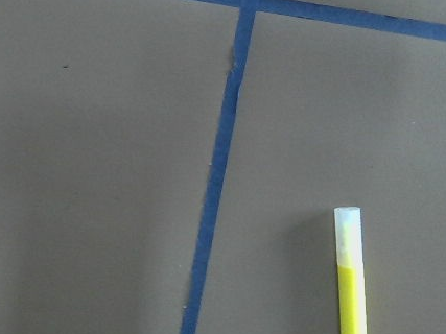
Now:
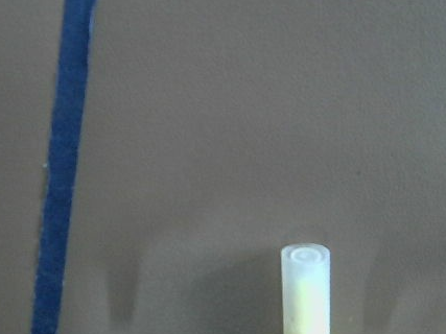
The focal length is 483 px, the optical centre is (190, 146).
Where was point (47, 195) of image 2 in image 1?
[210, 180]
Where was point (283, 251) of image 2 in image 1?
[335, 209]
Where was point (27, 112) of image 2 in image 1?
[203, 136]
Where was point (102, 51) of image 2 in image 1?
[243, 106]
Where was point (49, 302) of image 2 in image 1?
[206, 242]
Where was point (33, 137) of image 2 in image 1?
[205, 149]
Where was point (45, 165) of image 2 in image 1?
[210, 163]
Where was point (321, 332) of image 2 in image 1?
[358, 256]
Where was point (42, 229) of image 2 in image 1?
[205, 199]
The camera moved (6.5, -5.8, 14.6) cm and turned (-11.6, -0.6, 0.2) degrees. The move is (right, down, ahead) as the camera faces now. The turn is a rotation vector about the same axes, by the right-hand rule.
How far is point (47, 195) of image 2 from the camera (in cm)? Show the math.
In image 1: (210, 180)
Lens distortion: small
Without the rotation = (210, 180) rotated by (11.6, 0.6, -0.2) degrees = (215, 82)
Parallax in x = 215 - 47 = 168 px
Pixels from centre = 215 - 190 = 25 px
Depth = (focal length × move right - pixels from centre × move ahead) / parallax = (483 × 6.5 - 25 × 14.6) / 168 = (3139.5 - 365) / 168 = 2774.5 / 168 = 16.5 cm
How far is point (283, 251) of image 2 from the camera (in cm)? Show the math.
In image 1: (335, 209)
Lens distortion: small
Without the rotation = (335, 209) rotated by (11.6, 0.6, -0.2) degrees = (340, 110)
Parallax in y = 110 - 251 = -141 px
Pixels from centre = 110 - 146 = -36 px
Depth = (focal length × move down - pixels from centre × move ahead) / parallax = (483 × (-5.8) - (-36) × 14.6) / (-141) = (-2801.4 - (-525.6)) / (-141) = -2275.8 / (-141) = 16.1 cm
